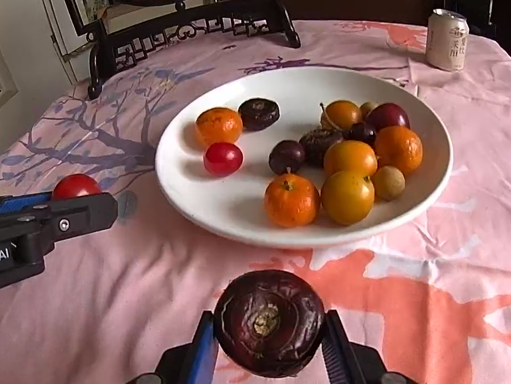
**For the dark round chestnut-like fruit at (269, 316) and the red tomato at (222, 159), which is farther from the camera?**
The red tomato.

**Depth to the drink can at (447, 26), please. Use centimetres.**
Around 35.0 centimetres.

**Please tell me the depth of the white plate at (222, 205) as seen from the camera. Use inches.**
Around 10.0 inches.

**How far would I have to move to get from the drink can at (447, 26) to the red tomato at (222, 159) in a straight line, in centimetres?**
Around 38.6 centimetres.

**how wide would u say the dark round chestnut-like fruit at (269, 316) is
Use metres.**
Around 0.038 metres.

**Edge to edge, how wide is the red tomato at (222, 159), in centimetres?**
Around 3.3 centimetres.

